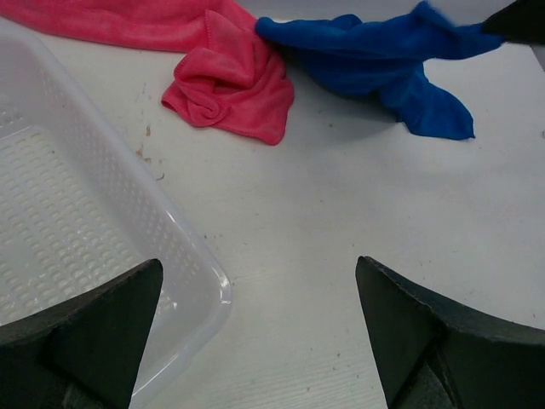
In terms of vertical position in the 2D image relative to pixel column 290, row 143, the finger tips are further down.
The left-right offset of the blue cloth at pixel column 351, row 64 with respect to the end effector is 4.0 in to the right.
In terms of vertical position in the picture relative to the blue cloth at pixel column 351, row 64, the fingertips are further down.
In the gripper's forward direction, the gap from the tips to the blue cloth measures 12.9 in.
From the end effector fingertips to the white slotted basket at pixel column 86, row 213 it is 11.4 in.
